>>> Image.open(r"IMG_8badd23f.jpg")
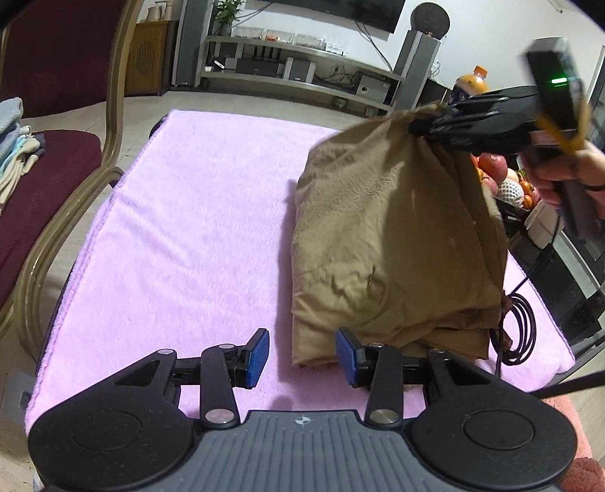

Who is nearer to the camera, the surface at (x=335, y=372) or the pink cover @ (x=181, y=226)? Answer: surface at (x=335, y=372)
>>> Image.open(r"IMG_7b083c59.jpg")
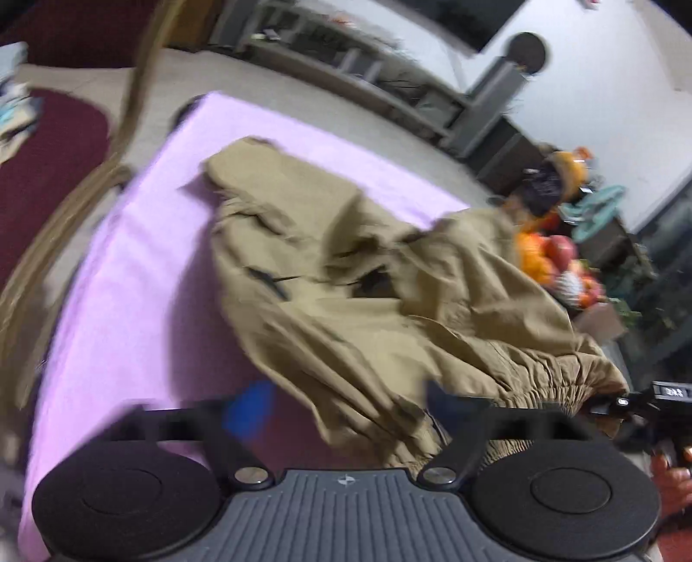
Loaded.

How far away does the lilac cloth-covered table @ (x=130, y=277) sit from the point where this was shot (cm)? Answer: 21.7
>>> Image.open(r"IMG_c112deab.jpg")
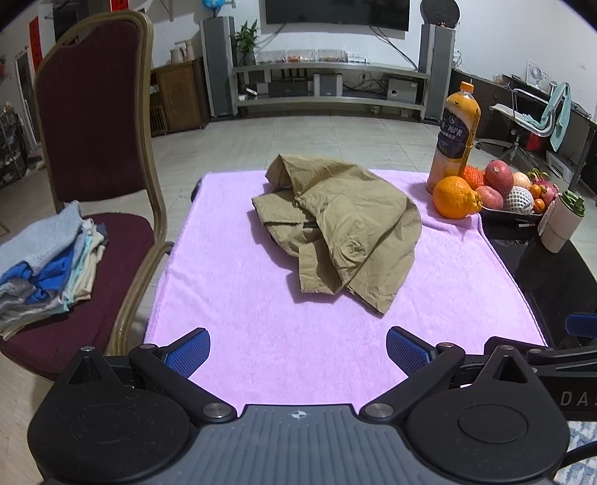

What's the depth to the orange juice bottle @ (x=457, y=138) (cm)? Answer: 49.9
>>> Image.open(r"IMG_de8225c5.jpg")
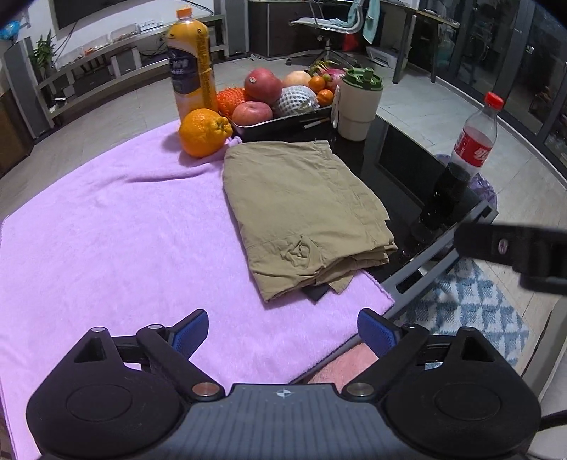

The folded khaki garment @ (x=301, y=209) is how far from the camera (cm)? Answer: 38.2
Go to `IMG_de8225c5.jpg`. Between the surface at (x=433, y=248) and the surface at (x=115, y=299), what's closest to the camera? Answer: surface at (x=115, y=299)
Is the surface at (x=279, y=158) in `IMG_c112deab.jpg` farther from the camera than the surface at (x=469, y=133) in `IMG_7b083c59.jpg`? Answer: No.
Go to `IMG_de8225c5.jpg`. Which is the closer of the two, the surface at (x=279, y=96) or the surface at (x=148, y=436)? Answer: surface at (x=148, y=436)
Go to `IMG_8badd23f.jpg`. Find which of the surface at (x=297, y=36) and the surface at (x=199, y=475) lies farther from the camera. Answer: surface at (x=297, y=36)
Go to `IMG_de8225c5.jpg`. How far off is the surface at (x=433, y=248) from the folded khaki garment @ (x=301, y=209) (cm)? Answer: 22.4
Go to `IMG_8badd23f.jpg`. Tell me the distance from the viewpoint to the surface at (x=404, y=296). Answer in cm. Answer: 18.4
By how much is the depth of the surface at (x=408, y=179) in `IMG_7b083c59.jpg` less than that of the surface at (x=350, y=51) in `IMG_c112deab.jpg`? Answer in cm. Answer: 125.5
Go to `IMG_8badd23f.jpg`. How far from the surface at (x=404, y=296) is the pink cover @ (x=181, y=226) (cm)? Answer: 23.4
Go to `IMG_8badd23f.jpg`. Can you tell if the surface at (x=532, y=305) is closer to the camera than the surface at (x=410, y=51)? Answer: Yes.
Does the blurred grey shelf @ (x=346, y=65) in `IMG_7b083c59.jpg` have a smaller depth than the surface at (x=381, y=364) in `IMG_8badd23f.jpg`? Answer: No.
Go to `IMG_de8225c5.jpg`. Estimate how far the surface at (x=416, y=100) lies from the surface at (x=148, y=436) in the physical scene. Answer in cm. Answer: 211.9
